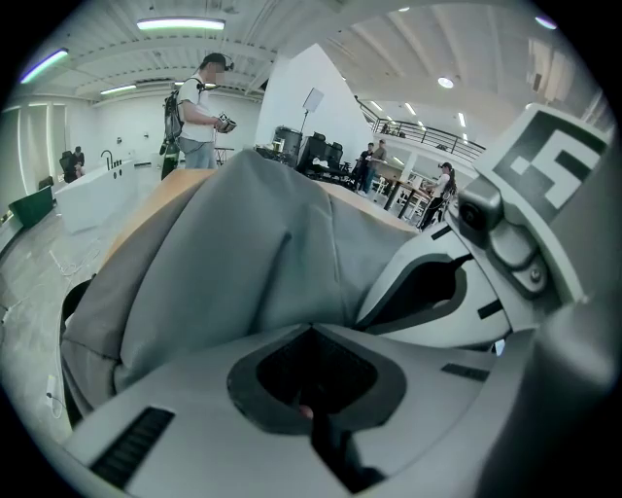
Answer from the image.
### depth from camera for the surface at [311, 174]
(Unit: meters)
That's 3.464 meters.

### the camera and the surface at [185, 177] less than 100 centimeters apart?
yes

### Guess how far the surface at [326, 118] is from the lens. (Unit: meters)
Roughly 3.043 meters.

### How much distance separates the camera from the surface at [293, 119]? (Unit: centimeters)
It's about 257.7 centimeters away.

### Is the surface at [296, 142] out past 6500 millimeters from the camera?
no

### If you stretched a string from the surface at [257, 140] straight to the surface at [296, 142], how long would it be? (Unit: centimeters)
About 86.8 centimeters, straight-line.

